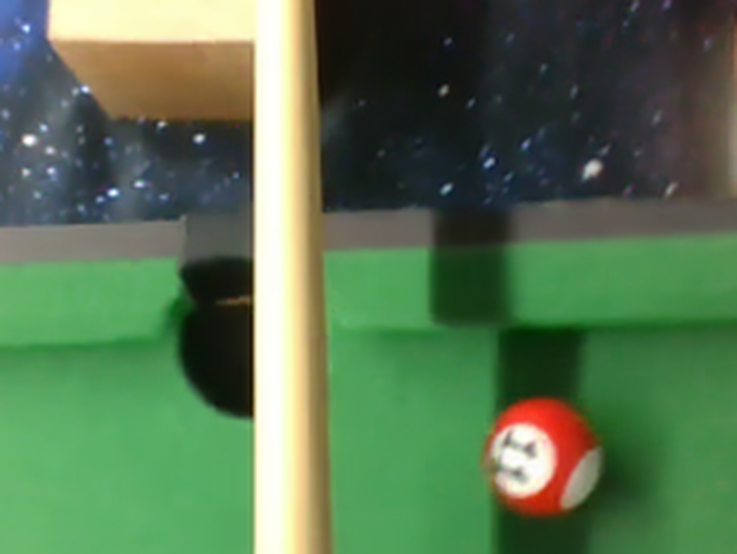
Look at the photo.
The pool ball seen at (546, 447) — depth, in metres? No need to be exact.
From the lens, the pool ball seen at (546, 447) is about 0.27 m away.
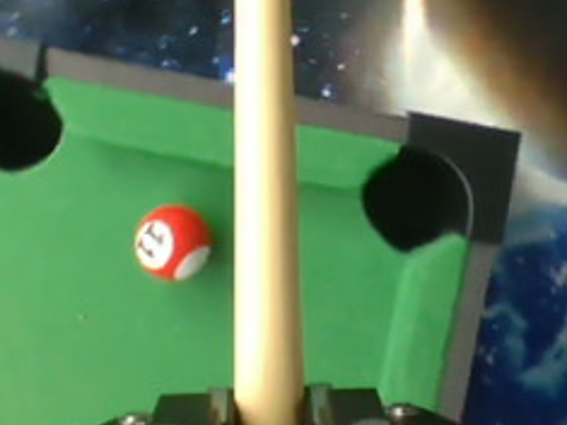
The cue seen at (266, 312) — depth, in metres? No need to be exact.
From the lens, the cue seen at (266, 312) is about 0.17 m away.
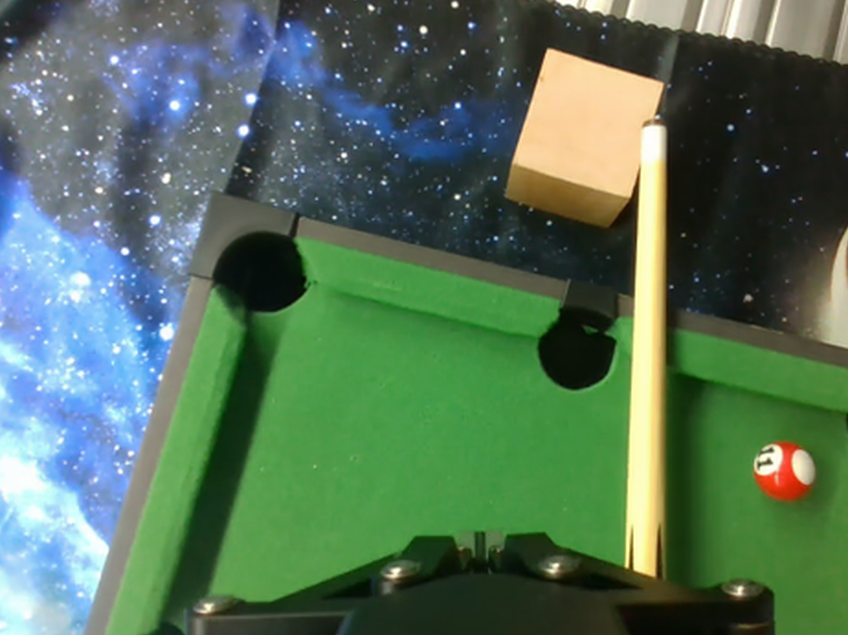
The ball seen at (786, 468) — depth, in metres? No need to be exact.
From the lens, the ball seen at (786, 468) is about 0.35 m away.
